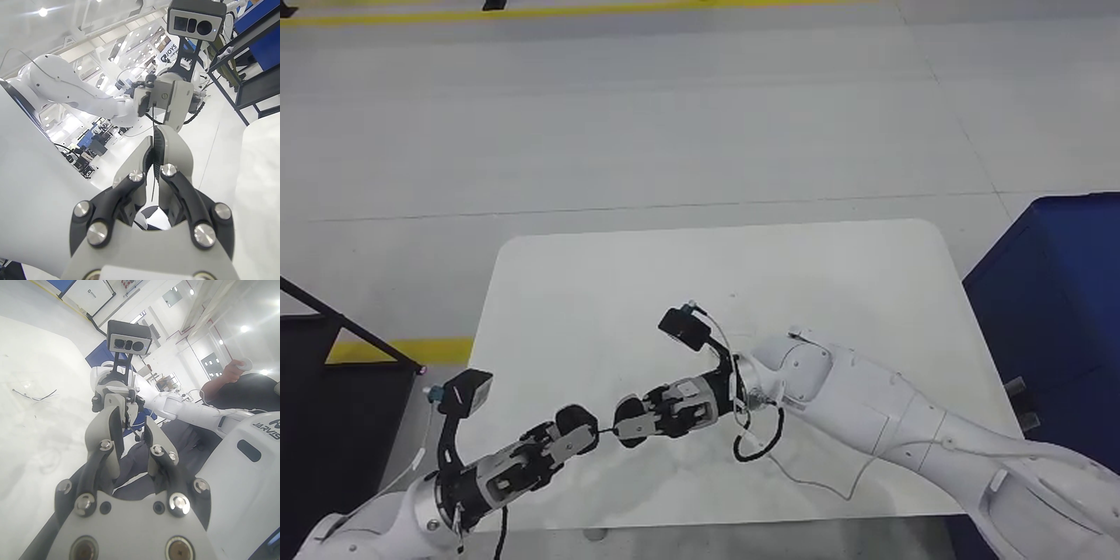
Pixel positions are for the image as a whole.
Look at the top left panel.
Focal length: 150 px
Range to the surface at <126, 184>? [m] Digits only.
0.08
Tell me the distance from the viewpoint to the surface at <64, 247>. [m] Digits only.
0.29
Would the surface at <79, 144> be farther from the viewpoint than the surface at <16, 242>?
yep
the surface at <92, 4> further than 8 m from cam
nope
what is distance of the surface at <118, 160> to the camera
[m] Digits only.
3.55
how far away is the surface at <25, 37> from the camera in this shot
[m] Digits only.
3.19
What's the 3D distance the surface at <126, 184> to the surface at <25, 37>? [m] Digits only.
4.72
